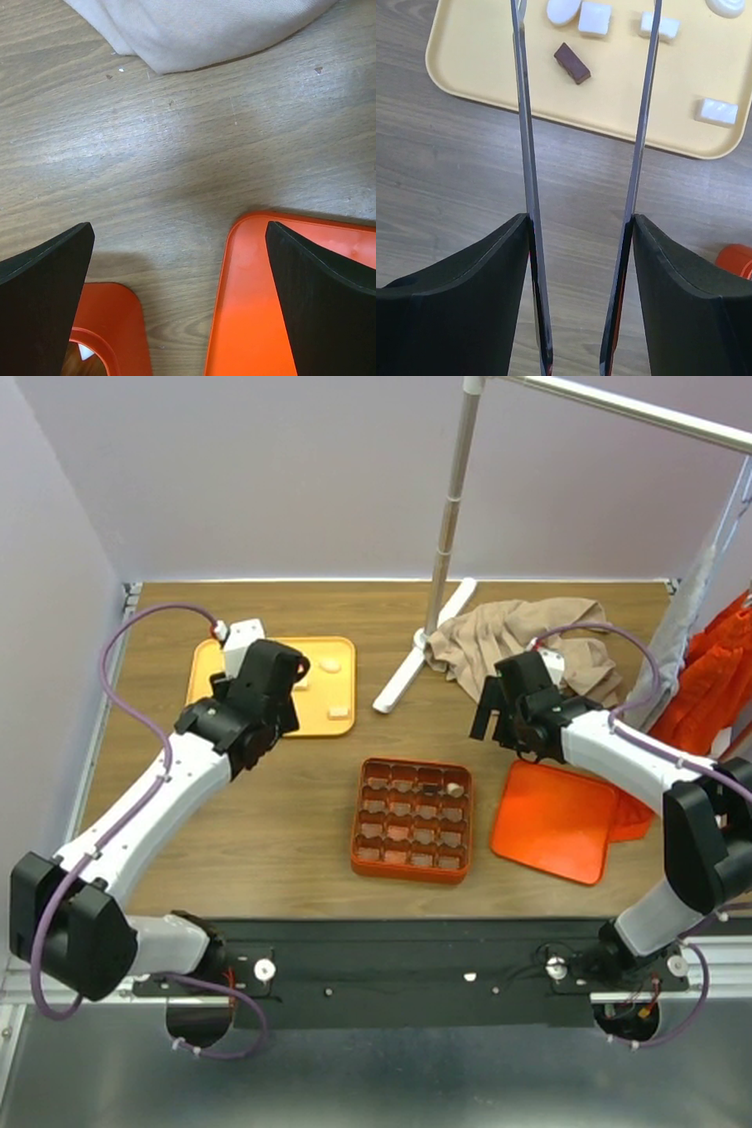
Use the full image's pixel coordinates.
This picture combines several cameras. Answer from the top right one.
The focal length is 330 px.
Q: how far are the fingertips from the yellow tray located at 485,53? [inches] -> It's 9.3 inches.
